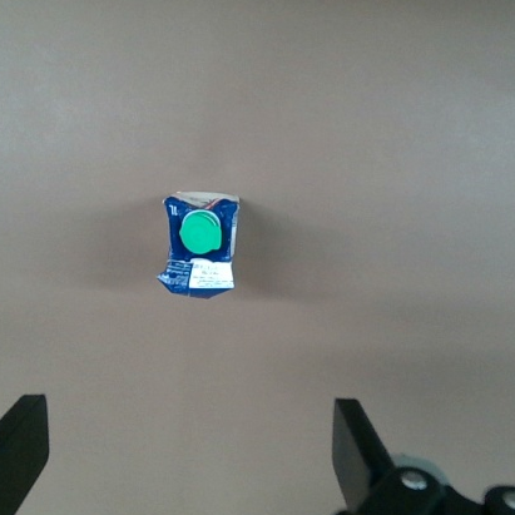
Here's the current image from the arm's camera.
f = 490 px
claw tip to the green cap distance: 22 centimeters
